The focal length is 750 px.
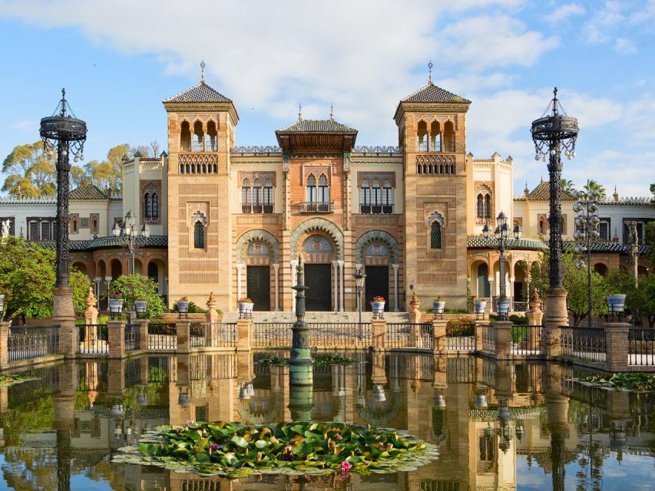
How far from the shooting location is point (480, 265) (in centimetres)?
4376

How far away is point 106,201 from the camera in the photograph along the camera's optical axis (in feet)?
155

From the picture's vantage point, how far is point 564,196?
48.7 meters

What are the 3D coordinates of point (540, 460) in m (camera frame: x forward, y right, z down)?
(8.53, 2.41, 2.43)

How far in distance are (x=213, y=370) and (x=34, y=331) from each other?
5290 millimetres

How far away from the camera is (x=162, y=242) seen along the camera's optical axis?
42153mm

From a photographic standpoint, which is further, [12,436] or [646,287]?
[646,287]

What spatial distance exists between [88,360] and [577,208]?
17285 millimetres

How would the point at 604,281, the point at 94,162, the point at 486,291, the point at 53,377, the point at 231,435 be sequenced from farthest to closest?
1. the point at 94,162
2. the point at 486,291
3. the point at 604,281
4. the point at 53,377
5. the point at 231,435

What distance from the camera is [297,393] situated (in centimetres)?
1402

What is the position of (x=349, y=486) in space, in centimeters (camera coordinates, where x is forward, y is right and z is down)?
(728, 22, 234)

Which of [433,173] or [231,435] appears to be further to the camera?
[433,173]

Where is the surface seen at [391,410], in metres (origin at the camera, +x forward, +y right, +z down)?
(12.00, 1.01, 2.62)

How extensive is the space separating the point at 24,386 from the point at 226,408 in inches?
207

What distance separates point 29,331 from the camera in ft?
64.7

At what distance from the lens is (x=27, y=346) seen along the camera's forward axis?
1949 cm

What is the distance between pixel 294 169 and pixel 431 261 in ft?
29.8

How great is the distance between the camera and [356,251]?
1649 inches

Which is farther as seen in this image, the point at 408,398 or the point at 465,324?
the point at 465,324

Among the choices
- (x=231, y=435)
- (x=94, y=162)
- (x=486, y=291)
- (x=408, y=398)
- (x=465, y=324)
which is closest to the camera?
(x=231, y=435)

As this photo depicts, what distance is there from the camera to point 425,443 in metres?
9.27

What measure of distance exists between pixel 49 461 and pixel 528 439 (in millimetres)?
5830

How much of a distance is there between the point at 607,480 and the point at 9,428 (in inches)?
304
